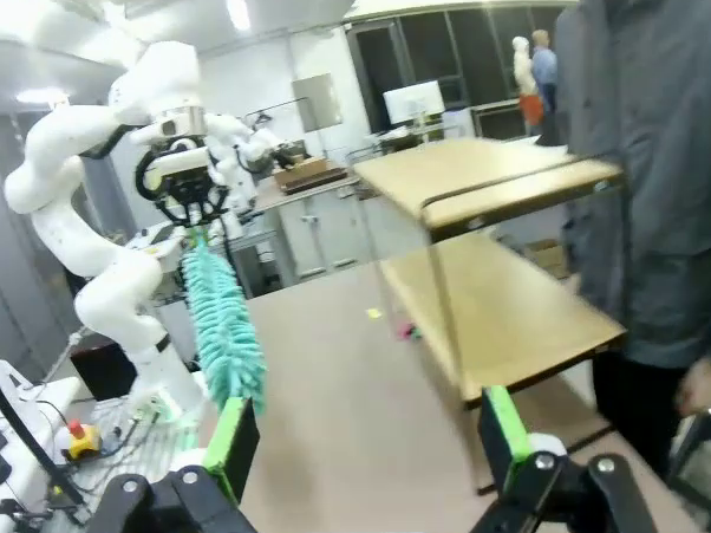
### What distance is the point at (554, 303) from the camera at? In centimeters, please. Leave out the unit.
49

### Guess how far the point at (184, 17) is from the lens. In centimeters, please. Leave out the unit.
362

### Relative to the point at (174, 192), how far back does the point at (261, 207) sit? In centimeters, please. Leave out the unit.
161

